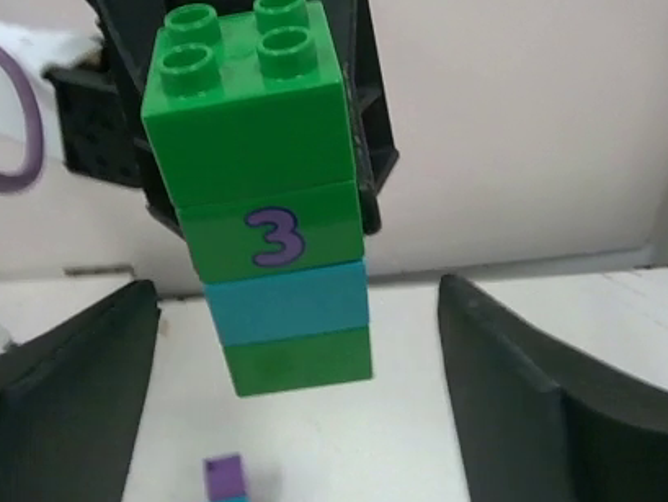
Would the green brick located at <245, 116> make it through a 2 centimeters-wide passage? (Y/N) -> N
What's the z-distance of the green brick located at <245, 116> from the camera? -> Approx. 10.0 centimeters
